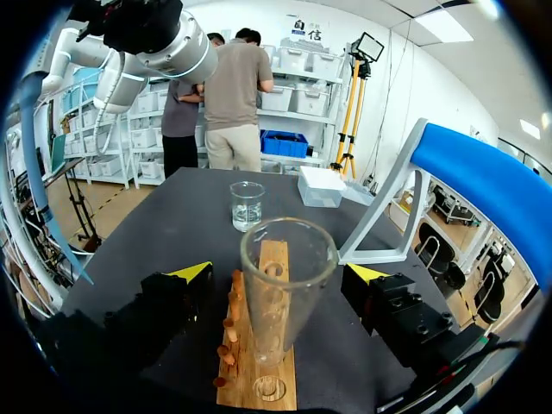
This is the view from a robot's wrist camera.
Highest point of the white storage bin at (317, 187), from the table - 6.4 cm
